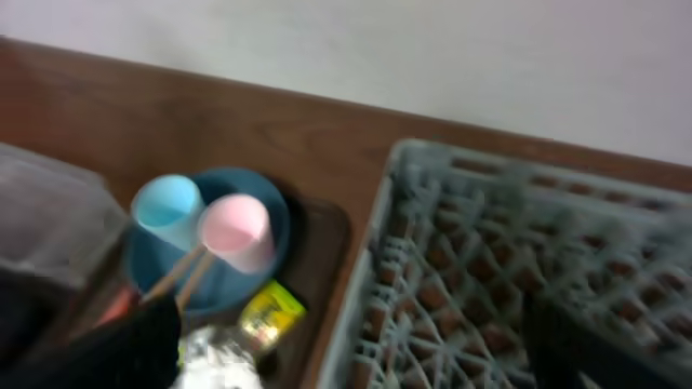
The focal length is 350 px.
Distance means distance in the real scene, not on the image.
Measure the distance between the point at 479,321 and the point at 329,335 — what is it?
0.175 m

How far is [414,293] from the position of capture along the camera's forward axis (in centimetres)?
42.3

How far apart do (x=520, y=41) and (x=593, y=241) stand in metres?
0.274

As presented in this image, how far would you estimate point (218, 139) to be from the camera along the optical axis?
1.982ft

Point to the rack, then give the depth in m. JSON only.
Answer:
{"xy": [519, 269], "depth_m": 0.433}

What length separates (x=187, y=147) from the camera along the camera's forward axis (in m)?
0.599

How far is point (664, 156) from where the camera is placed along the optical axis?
1.667 ft

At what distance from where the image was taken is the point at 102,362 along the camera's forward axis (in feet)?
0.228

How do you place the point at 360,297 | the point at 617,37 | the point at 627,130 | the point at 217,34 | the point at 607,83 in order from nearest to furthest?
the point at 360,297 < the point at 617,37 < the point at 607,83 < the point at 627,130 < the point at 217,34

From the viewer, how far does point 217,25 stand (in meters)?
0.588

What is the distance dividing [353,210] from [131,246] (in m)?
0.291

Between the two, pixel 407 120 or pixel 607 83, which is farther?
pixel 407 120

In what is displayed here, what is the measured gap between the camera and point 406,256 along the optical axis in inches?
17.66

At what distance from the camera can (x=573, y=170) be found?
0.518m

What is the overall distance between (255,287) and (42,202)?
1.357ft

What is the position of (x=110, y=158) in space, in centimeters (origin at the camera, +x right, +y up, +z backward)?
(-39.8, 6.0, -59.8)

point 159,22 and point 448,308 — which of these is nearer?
point 448,308

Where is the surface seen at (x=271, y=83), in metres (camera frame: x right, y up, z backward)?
(-0.133, 0.205, -0.658)
